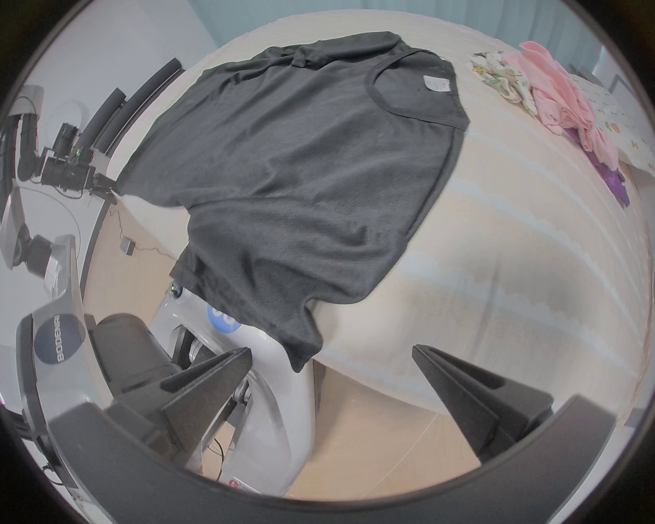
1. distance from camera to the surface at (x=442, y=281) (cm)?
10.2 cm from the camera.
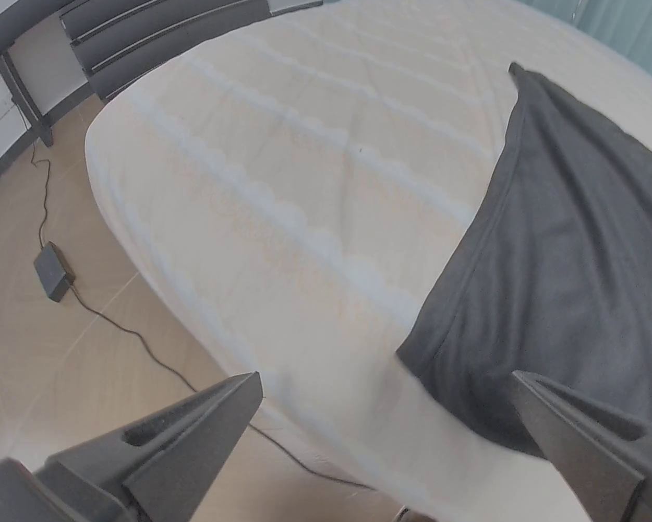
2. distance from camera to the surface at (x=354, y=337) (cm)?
13.2 cm from the camera.
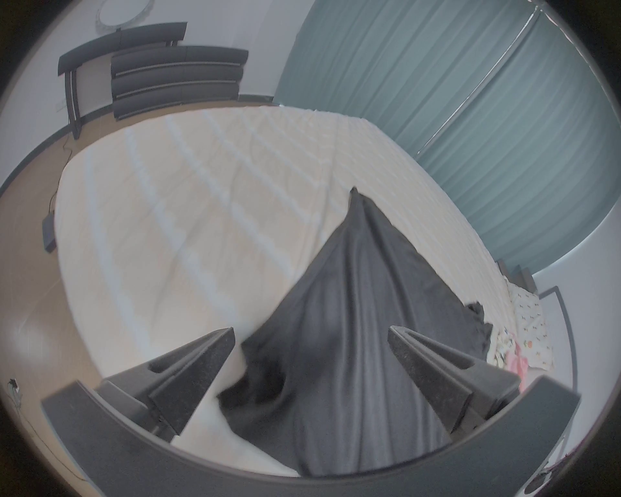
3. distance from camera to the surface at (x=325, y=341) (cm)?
15.2 cm from the camera.
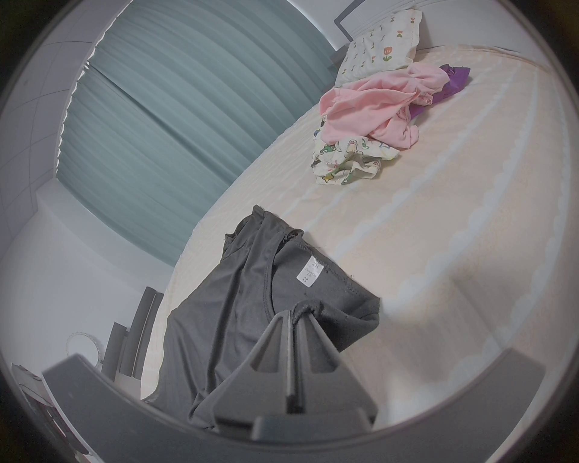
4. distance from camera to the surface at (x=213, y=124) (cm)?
112.9 cm from the camera.
